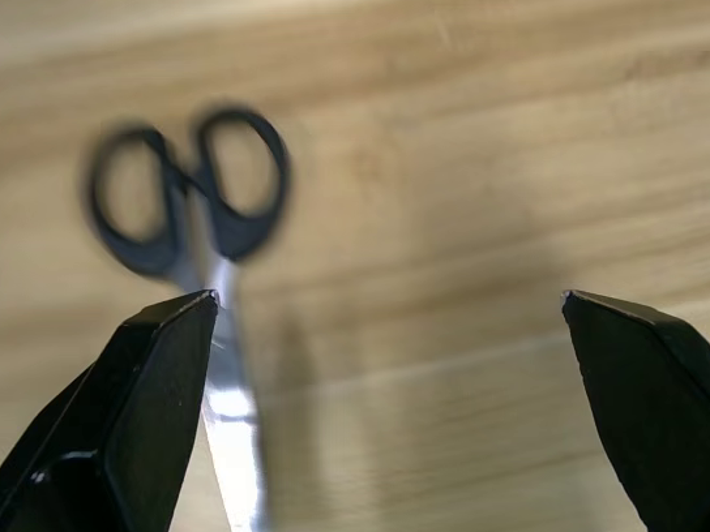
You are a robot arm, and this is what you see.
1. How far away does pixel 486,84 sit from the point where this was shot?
176 mm.
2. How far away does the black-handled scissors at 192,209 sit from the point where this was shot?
163 mm.
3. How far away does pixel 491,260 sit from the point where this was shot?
161 mm.
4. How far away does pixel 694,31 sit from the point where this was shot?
180 mm.
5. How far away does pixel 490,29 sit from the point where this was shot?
179 mm.
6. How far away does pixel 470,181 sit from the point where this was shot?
168 mm.
